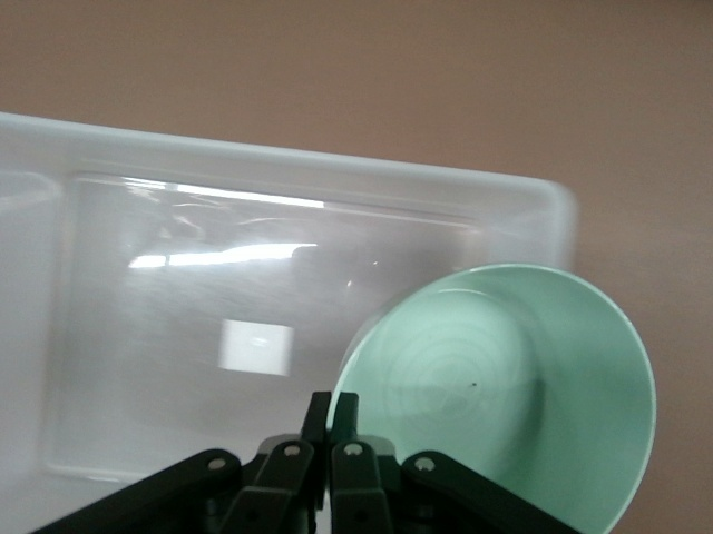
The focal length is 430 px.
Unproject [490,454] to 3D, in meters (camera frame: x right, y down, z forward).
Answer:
(0.059, 0.083, 0.194)

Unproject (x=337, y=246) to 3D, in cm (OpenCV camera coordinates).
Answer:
(-1.6, -1.8, 30.8)

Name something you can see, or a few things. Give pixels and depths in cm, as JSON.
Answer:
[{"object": "box", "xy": [167, 155], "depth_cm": 22.9}, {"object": "bowl", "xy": [524, 389], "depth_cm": 19.2}]

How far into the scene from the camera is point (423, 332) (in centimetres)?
18.7

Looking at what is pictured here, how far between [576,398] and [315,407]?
10.9cm

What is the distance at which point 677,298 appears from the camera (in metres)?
0.32

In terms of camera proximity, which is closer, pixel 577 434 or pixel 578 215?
pixel 577 434

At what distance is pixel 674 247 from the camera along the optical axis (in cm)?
31.9

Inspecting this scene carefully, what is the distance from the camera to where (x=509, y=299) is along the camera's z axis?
183 mm

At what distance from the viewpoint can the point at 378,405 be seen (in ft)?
0.61

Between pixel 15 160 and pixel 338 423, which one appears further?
pixel 15 160

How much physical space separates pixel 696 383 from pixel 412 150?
0.28 m

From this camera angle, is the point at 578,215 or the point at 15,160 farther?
the point at 578,215

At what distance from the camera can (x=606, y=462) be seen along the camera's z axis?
163 mm

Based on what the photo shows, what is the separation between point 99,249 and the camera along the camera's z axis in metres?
0.30

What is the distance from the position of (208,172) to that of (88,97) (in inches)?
4.71

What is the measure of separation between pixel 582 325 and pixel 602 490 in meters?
0.06

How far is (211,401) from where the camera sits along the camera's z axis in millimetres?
307
